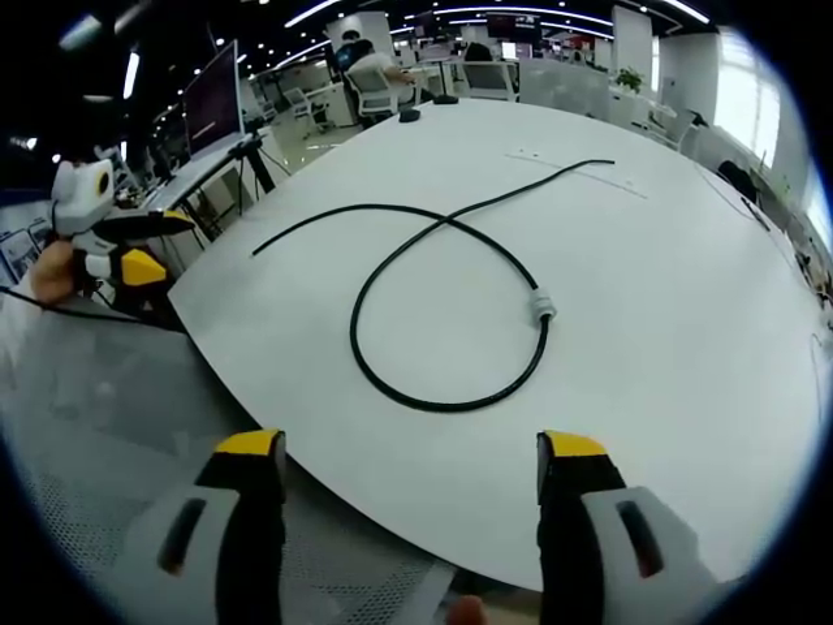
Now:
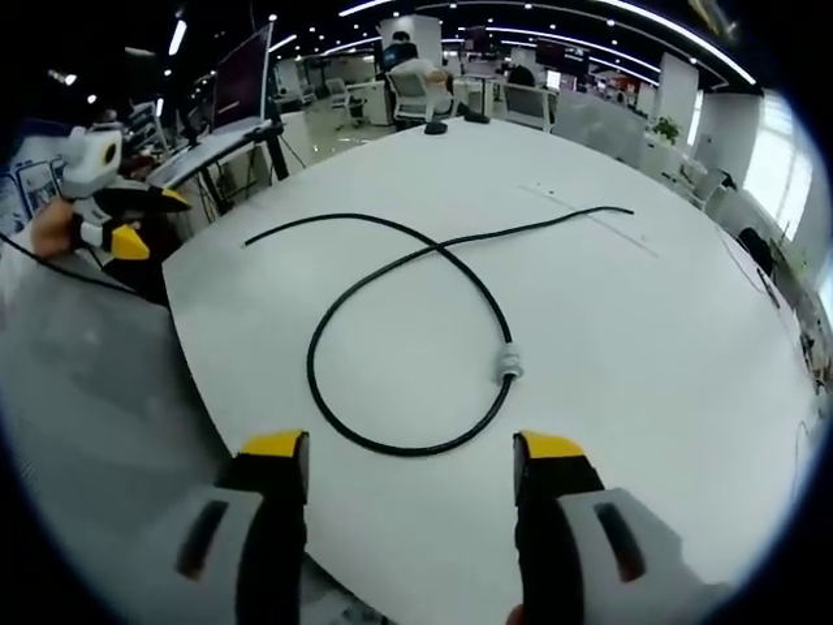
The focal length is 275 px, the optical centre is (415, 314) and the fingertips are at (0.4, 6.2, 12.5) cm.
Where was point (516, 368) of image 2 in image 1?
[550, 308]
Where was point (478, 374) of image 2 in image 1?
[514, 321]
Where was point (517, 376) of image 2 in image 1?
[552, 316]
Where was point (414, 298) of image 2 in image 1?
[438, 268]
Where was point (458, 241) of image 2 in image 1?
[464, 211]
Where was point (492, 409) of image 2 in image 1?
[537, 352]
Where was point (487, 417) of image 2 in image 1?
[535, 358]
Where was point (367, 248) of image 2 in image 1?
[378, 233]
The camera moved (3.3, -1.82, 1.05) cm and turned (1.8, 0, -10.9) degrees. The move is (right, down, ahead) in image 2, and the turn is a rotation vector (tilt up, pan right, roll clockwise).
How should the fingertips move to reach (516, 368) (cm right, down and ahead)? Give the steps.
Same point in image 1: (550, 308)
Lens distortion: too large to triangulate
Estimated depth ≈ 20.9 cm
Right of the camera ≈ 8.2 cm
Down from the camera ≈ 4.4 cm
From the fingertips = (right, down, depth) − fingertips = (8.2, 4.4, 20.9) − (0.4, 6.2, 12.5) = (7.8, -1.8, 8.4) cm
Between the fingers? no
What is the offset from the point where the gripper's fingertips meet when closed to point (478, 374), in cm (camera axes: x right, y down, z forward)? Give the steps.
Same point in image 1: (514, 321)
Lens distortion: too large to triangulate
Estimated depth ≈ 22.4 cm
Right of the camera ≈ 5.3 cm
Down from the camera ≈ 5.1 cm
From the fingertips = (right, down, depth) − fingertips = (5.3, 5.1, 22.4) − (0.4, 6.2, 12.5) = (4.9, -1.1, 9.9) cm
Between the fingers? no
